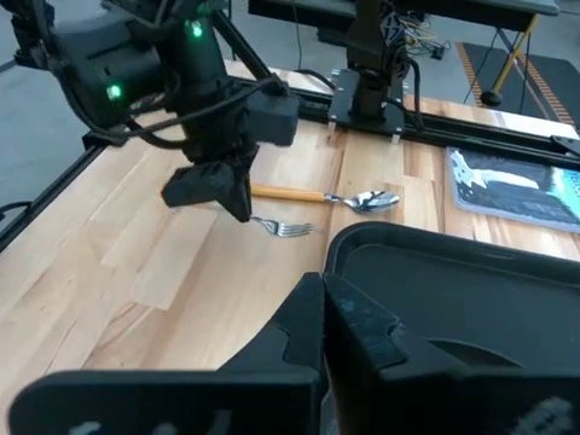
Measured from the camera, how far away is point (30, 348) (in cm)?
34.6

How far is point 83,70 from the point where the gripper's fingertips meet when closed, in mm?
251

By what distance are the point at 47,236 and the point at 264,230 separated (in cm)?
25.1

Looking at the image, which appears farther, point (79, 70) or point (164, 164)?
point (164, 164)

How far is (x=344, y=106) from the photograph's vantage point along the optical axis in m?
0.68

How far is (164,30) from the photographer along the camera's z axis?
0.28 metres

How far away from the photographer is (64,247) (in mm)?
435

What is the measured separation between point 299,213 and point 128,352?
0.26 m

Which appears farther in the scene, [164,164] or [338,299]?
[164,164]

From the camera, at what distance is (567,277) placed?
1.547ft

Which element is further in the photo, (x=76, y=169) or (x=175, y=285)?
(x=76, y=169)

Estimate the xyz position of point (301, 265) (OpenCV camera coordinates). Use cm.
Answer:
(1.3, 5.5, 45.2)

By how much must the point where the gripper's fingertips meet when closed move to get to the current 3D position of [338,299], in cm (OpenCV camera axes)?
(0.1, -0.1, -2.2)

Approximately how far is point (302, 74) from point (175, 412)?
0.86m

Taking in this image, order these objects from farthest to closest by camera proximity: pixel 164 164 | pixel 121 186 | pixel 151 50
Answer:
pixel 164 164 > pixel 121 186 > pixel 151 50

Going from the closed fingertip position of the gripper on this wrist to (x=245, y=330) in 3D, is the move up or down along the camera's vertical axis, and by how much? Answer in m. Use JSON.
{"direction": "down", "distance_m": 0.092}

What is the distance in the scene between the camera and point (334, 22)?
105.6 cm

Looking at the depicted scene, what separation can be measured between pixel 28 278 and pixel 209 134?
0.25 metres

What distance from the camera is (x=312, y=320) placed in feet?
0.25

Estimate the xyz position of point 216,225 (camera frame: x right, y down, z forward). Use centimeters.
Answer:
(-9.1, 1.0, 48.7)

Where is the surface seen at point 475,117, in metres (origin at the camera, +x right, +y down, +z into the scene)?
(0.358, -0.192, 0.753)

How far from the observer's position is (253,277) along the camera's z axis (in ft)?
1.42

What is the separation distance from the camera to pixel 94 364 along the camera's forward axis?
1.122ft

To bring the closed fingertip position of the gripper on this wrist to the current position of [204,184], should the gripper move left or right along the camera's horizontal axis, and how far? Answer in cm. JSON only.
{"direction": "left", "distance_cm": 8.1}

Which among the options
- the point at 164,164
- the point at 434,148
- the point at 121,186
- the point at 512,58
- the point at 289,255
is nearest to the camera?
the point at 289,255

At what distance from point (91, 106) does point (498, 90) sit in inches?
52.79

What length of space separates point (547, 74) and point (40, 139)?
4.22 m
